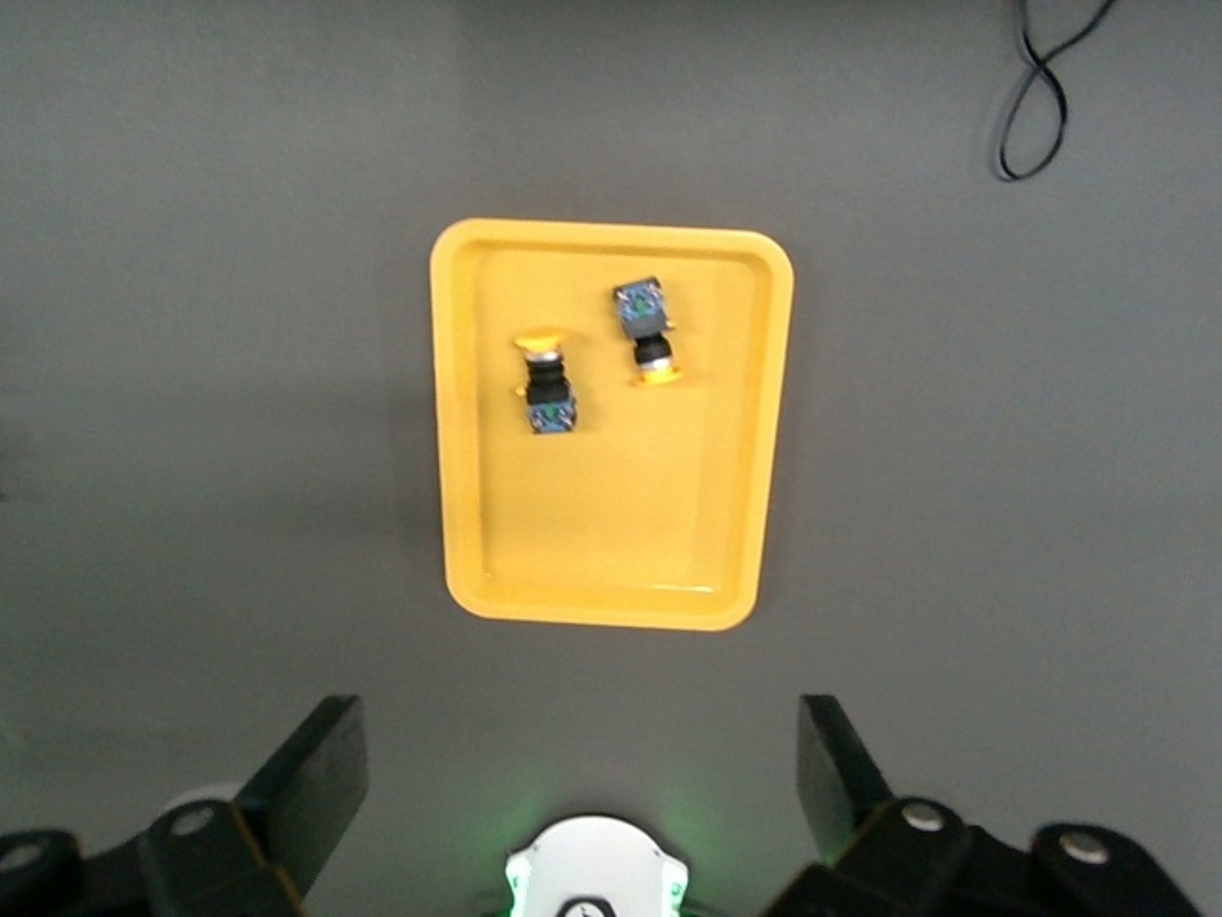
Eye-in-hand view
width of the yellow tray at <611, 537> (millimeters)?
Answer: 268 millimeters
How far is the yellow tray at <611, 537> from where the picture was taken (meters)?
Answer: 0.649 meters
